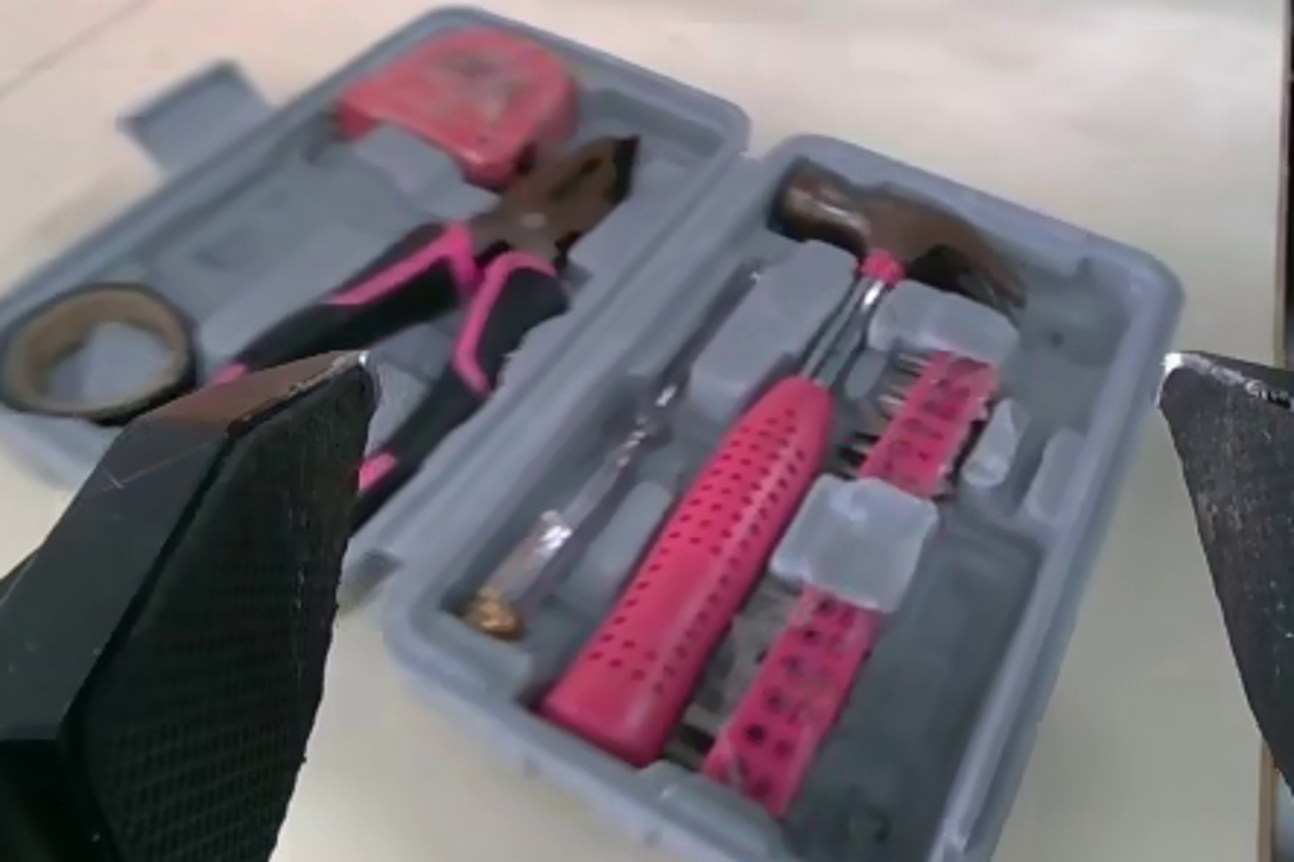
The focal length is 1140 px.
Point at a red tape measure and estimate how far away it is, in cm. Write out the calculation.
Position in the image: (454, 94)
Edges: (384, 66), (565, 133)
Size in pixels = sqrt((565 - 384)^2 + (133 - 66)^2) = 193 px
Actual size ≈ 5.9 cm
Distance from the camera = focal length * actual size / size in pixels = 1140 * 5.9 / 193 = 34.8 cm
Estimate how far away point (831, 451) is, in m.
0.271
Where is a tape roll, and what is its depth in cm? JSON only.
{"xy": [94, 352], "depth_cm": 26.4}
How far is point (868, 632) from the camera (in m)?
0.230
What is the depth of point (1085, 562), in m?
0.248
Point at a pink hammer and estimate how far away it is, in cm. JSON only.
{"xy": [728, 518], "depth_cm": 24.3}
